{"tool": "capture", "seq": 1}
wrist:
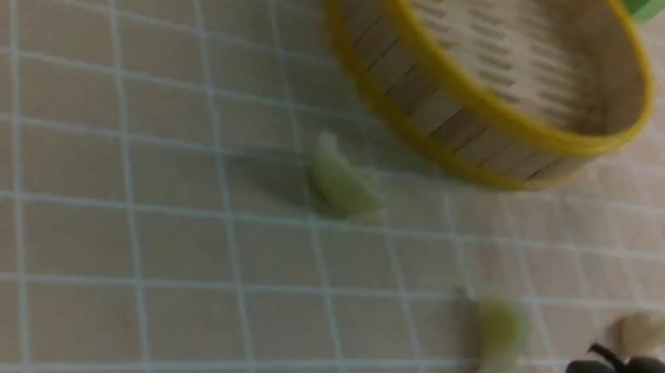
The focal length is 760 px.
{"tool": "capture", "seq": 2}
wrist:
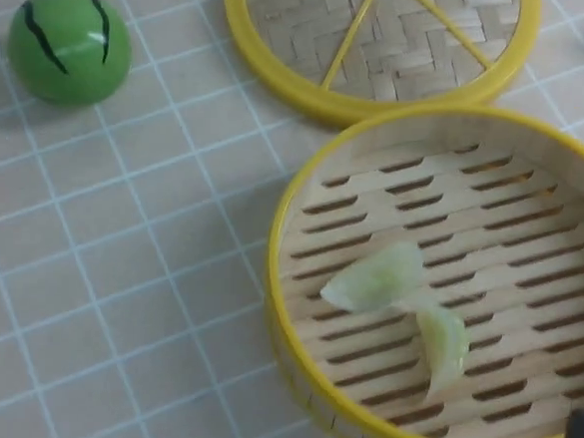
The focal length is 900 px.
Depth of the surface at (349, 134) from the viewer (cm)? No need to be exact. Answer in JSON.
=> {"answer_cm": 55}
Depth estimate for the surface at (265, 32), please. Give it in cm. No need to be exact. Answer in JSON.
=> {"answer_cm": 64}
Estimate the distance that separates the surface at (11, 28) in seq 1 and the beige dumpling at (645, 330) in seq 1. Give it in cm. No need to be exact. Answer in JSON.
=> {"answer_cm": 43}
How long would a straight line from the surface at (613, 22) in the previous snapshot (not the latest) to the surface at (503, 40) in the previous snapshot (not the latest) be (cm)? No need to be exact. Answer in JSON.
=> {"answer_cm": 9}
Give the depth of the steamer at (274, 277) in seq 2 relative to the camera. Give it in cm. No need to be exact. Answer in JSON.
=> {"answer_cm": 50}
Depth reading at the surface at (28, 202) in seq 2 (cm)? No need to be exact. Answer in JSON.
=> {"answer_cm": 58}
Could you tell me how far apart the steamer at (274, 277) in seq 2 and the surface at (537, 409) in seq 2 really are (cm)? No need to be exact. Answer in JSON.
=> {"answer_cm": 16}
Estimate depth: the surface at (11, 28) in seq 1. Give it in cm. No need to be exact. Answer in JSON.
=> {"answer_cm": 37}
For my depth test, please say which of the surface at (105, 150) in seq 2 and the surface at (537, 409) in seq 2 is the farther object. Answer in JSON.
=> {"answer": "surface at (105, 150) in seq 2"}
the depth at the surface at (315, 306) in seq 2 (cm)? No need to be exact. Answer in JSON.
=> {"answer_cm": 53}
